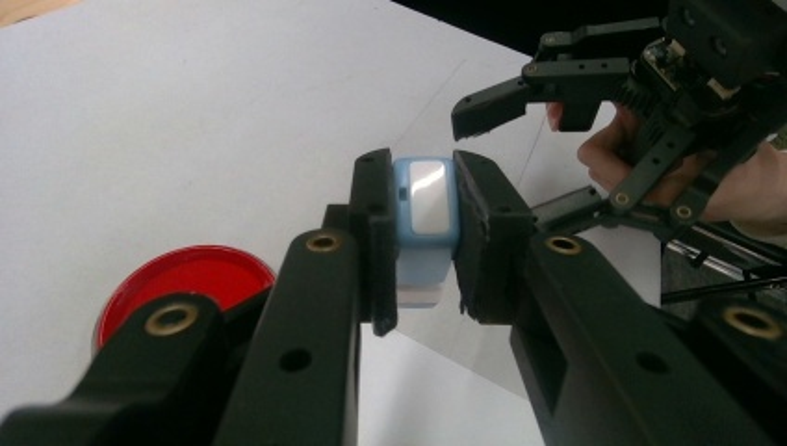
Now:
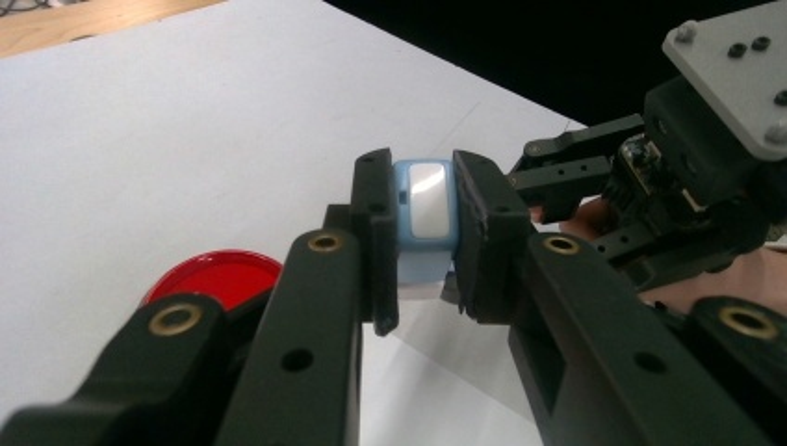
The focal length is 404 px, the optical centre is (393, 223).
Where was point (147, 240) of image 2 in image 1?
[109, 241]
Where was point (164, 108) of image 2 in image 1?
[120, 93]
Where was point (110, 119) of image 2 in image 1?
[60, 110]
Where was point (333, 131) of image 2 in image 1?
[307, 103]
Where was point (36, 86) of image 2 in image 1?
out of view
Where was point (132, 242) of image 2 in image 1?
[93, 245]
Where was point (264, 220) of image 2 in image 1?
[236, 208]
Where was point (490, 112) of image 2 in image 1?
[479, 69]
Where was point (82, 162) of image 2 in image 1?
[32, 160]
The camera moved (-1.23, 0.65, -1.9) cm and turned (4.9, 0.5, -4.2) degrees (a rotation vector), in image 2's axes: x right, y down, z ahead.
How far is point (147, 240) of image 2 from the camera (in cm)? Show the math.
Same point in image 1: (109, 241)
Lens distortion: small
With the camera's turn undone = (109, 241) rotated by (-4.9, -0.5, 4.2) degrees = (100, 255)
Parallax in x = 100 − 147 = -47 px
Pixels from centre = 100 − 393 = -293 px
Depth = (focal length × move right − pixels from centre × move ahead) / parallax = (404 × (-1.23) − (-293) × (-1.9)) / (-47) = (-496.92 − 556.7) / (-47) = -1053.62 / (-47) = 22.4 cm
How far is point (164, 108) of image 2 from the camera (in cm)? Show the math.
Same point in image 1: (120, 93)
Lens distortion: small
With the camera's turn undone = (120, 93) rotated by (-4.9, -0.5, 4.2) degrees = (131, 110)
Parallax in x = 131 − 164 = -33 px
Pixels from centre = 131 − 393 = -262 px
Depth = (focal length × move right − pixels from centre × move ahead) / parallax = (404 × (-1.23) − (-262) × (-1.9)) / (-33) = (-496.92 − 497.8) / (-33) = -994.72 / (-33) = 30.1 cm
